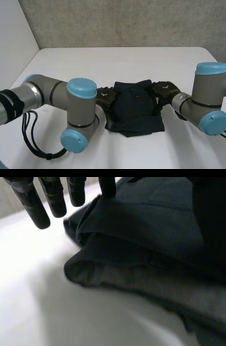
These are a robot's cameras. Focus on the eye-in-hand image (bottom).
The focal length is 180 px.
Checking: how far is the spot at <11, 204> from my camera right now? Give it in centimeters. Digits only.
56.2
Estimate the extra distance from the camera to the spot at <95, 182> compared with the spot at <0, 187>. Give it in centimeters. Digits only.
17.3
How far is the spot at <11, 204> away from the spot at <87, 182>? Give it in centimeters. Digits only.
28.4
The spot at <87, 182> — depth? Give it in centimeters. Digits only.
68.5
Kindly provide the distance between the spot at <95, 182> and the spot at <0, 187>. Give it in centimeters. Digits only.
33.1
